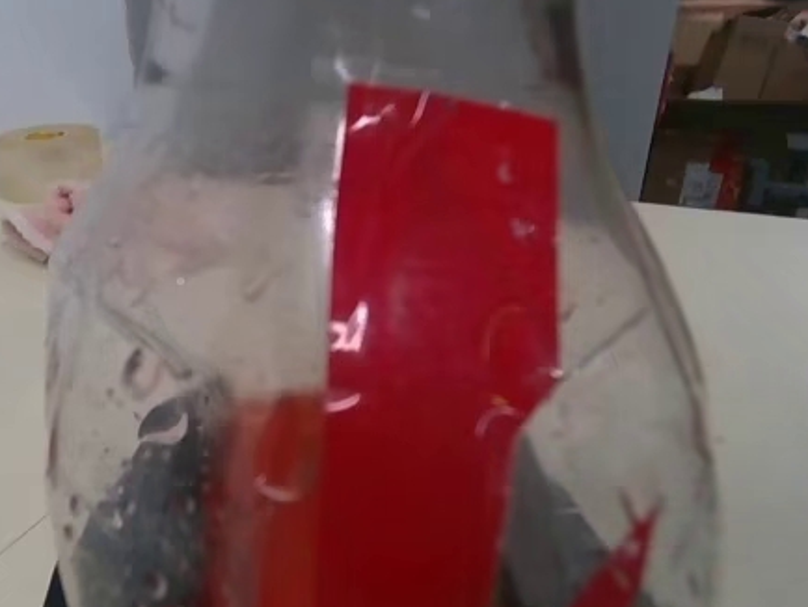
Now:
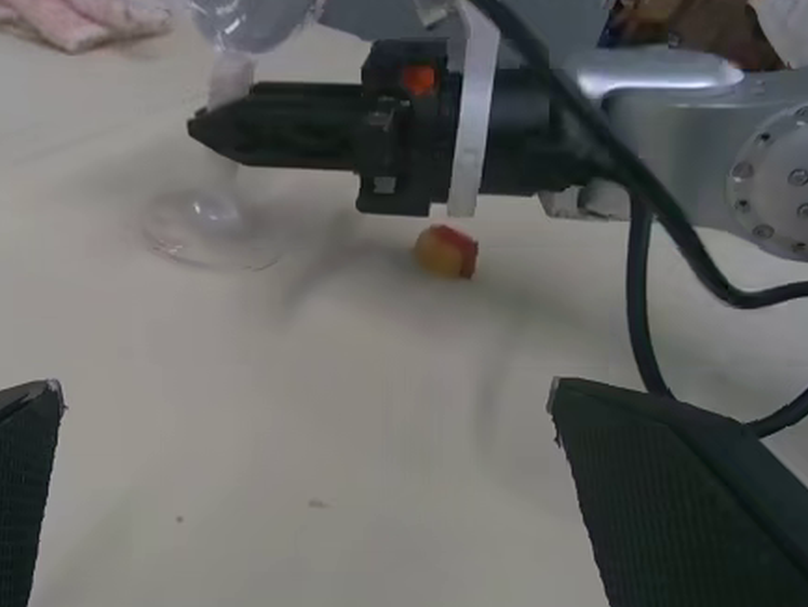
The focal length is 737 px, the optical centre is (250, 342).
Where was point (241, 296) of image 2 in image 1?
hidden
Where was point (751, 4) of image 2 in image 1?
[804, 35]
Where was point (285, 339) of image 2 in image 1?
out of view
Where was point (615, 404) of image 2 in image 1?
on the gripper
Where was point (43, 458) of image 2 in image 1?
on the gripper
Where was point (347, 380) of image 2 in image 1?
out of view
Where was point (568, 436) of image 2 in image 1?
on the gripper
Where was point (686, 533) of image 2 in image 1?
on the gripper
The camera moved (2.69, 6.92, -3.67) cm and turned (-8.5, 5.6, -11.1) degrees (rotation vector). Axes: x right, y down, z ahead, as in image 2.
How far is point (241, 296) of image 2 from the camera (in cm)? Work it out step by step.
Same point in image 1: hidden, so can't triangulate
Depth by eye ≈ 30.6 cm
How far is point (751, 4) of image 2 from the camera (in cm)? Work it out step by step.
Same point in image 1: (804, 35)
Lens distortion: too large to triangulate
Depth by eye ≈ 119.6 cm
